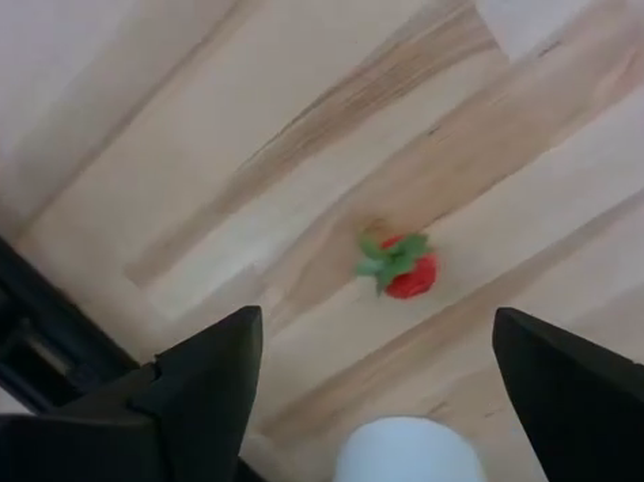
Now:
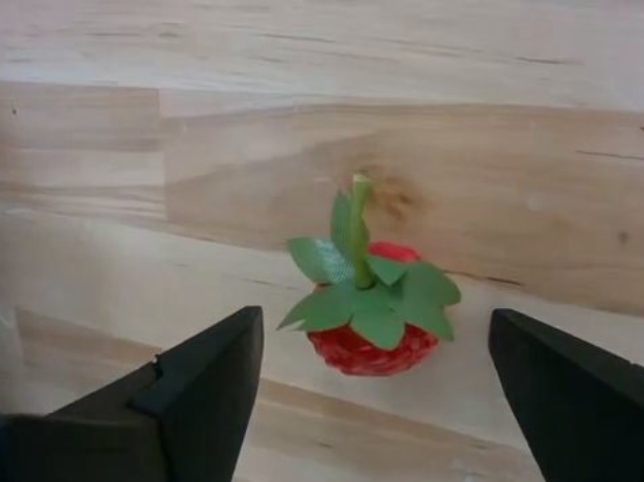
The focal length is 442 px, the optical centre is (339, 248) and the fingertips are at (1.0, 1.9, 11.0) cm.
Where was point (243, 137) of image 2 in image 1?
[303, 250]
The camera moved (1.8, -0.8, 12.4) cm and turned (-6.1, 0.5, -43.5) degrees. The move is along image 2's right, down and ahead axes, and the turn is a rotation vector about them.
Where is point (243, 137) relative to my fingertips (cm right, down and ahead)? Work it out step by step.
In image 1: (303, 250)
Lens distortion: small
With the camera's turn undone = (303, 250) rotated by (6.1, -0.5, 43.5) degrees = (325, 180)
Disparity in x = 325 - 243 = 82 px
Pixels from centre = 325 - 339 = -14 px
Depth = (focal length · move right - pixels from centre · move ahead) / disparity = (442 · 1.8 - (-14) · 12.4) / 82 = (795.6 - (-173.6)) / 82 = 969.2 / 82 = 11.8 cm
Right of the camera = (x - centre x) · depth / focal length = (243 - 339) · 11.8 / 442 = -2.6 cm
Down from the camera = (y - centre y) · depth / focal length = (137 - 248) · 11.8 / 442 = -3.0 cm
Offset = (right, down, depth) - fingertips = (-2.6, -3.0, 11.8) - (1.0, 1.9, 11.0) = (-3.6, -4.9, 0.8) cm
Between the fingers? no
